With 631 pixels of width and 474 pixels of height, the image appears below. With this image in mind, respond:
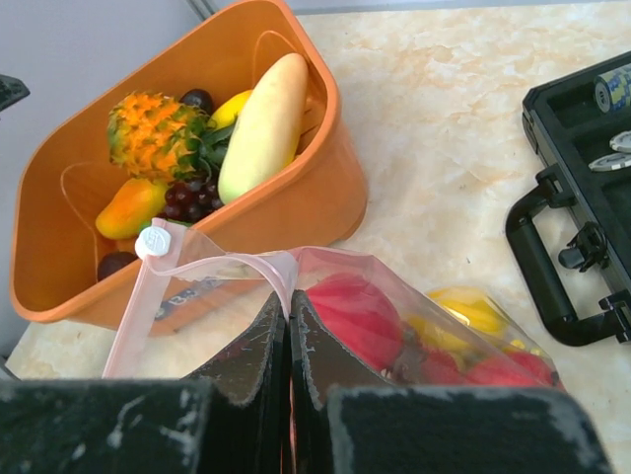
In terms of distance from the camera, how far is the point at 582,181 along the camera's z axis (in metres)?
0.360

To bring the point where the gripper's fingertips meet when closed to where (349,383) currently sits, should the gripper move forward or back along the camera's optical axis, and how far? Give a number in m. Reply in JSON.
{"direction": "back", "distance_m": 0.074}

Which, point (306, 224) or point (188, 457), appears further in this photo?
point (306, 224)

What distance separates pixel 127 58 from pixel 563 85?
68.1cm

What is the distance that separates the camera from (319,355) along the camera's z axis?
0.090 metres

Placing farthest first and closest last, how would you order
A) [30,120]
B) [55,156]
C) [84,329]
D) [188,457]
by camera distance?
[30,120], [84,329], [55,156], [188,457]

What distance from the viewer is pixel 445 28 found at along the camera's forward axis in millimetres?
566

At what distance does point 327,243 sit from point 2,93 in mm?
311

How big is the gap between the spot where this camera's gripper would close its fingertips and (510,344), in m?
0.229

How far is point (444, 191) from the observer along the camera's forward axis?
18.28 inches

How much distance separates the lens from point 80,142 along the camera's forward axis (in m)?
0.541

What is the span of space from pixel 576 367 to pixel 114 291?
15.90 inches

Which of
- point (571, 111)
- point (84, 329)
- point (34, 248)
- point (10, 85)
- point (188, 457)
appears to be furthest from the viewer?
point (84, 329)

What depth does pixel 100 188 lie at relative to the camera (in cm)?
58.8

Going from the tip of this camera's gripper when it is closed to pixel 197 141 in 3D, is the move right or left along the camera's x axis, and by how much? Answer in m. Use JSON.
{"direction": "left", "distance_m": 0.119}

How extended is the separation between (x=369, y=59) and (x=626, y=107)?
32.4 cm

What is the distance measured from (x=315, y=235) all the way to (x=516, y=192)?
0.206 meters

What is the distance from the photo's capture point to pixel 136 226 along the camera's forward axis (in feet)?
1.824

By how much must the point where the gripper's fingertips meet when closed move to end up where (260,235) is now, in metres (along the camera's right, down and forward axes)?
(-0.042, -0.023, 0.249)

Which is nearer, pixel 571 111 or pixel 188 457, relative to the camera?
pixel 188 457

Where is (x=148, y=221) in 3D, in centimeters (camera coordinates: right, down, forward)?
(-22.3, -2.0, 55.9)

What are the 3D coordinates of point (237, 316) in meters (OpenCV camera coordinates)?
(-0.093, 0.094, 0.500)

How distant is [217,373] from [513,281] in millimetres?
376

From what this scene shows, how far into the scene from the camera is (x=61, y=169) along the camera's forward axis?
543 millimetres

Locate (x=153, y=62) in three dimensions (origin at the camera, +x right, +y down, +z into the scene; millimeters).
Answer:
(-194, -208, 502)

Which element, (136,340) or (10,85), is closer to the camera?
(136,340)

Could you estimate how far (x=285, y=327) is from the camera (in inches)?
4.38
